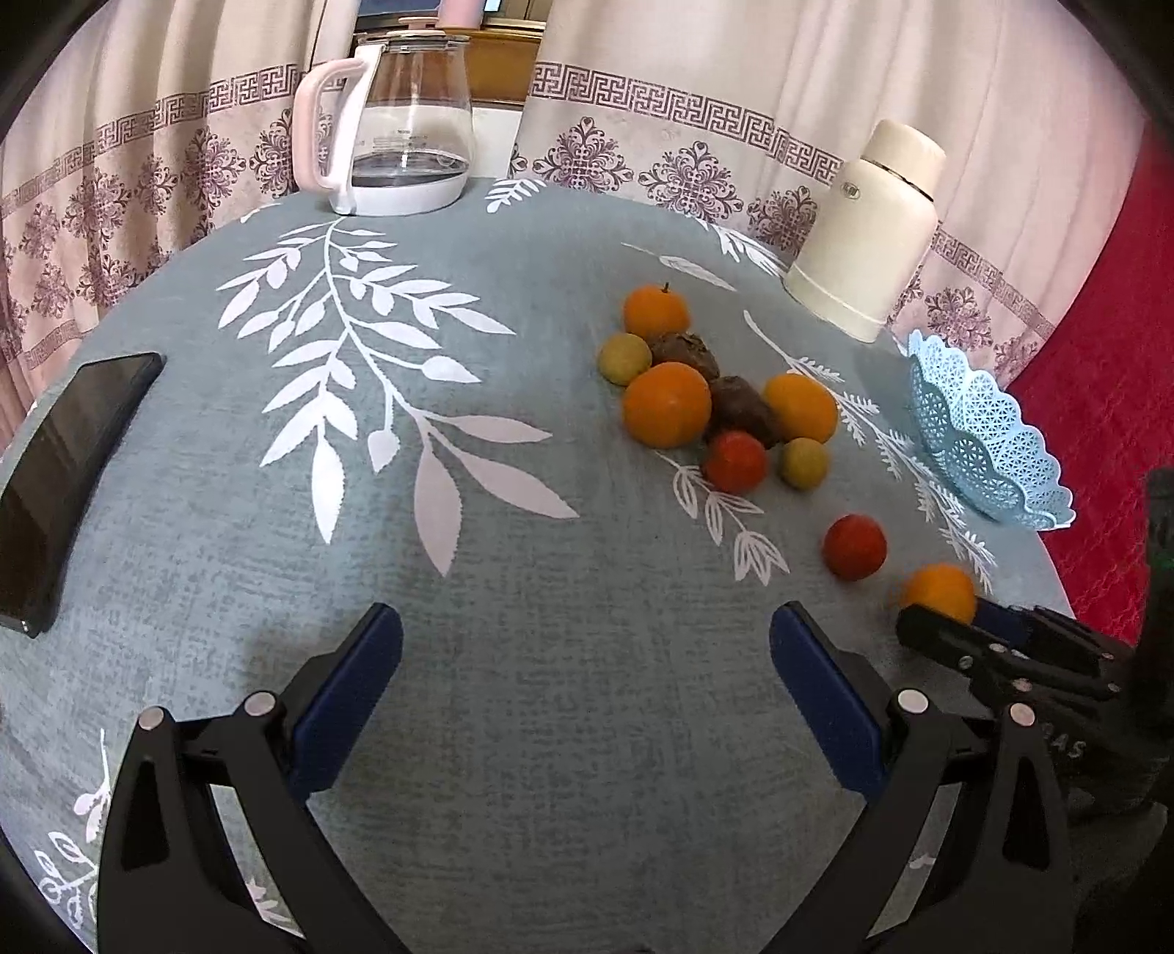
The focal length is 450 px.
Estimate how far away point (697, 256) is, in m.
0.40
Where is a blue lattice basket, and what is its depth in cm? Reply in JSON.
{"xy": [968, 415], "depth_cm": 31.9}
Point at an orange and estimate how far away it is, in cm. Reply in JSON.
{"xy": [666, 402], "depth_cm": 18.1}
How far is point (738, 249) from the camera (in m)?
0.47
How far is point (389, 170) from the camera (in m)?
0.32
